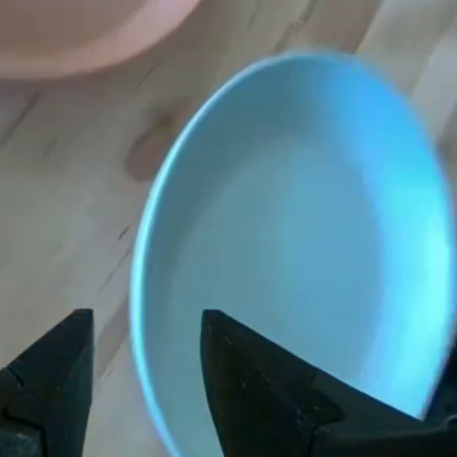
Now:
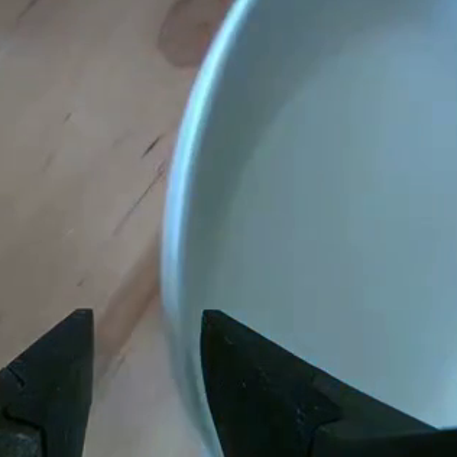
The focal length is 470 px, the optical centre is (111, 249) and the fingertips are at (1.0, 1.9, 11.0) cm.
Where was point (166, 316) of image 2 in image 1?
[132, 354]
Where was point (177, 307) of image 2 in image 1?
[140, 346]
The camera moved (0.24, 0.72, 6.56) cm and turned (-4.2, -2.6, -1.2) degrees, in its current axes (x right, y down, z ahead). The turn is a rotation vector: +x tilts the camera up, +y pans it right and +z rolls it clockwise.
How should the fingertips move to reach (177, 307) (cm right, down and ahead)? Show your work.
Same point in image 1: (140, 346)
Lens distortion: small, but the parallax is too slight for a reliable depth
Estimated depth: about 11.2 cm
Right of the camera = (x - centre x) * depth / focal length = (177 - 111) * 11.2 / 470 = 1.6 cm
Down from the camera = (y - centre y) * depth / focal length = (307 - 249) * 11.2 / 470 = 1.4 cm
From the fingertips = (right, down, depth) - fingertips = (1.6, 1.4, 11.2) - (1.0, 1.9, 11.0) = (0.6, -0.5, 0.2) cm
Is that point where the fingertips would close? yes
